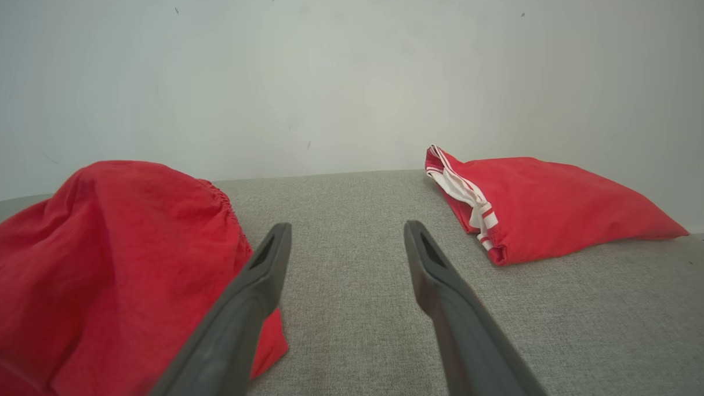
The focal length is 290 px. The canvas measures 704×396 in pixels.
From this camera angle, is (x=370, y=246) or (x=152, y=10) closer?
(x=370, y=246)

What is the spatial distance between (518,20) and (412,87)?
0.187 metres

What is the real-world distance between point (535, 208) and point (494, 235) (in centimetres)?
5.9

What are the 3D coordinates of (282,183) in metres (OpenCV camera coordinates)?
(-0.096, -0.020, 0.396)

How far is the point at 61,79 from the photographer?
0.522 m

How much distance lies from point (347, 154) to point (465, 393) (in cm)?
52.3

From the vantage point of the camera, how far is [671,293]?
188 millimetres

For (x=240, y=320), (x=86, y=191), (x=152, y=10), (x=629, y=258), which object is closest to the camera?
(x=240, y=320)

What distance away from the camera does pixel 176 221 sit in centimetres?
17.7

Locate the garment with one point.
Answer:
(102,253)

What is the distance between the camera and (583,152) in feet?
1.756

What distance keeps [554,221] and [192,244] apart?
0.906 ft

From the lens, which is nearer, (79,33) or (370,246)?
(370,246)

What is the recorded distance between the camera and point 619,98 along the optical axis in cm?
48.8

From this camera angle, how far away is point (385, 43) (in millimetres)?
477

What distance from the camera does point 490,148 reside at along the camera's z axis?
1.786 feet

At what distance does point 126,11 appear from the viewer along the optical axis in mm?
471

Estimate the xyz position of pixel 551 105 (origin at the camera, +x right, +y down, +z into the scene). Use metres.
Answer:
(0.357, -0.165, 0.503)
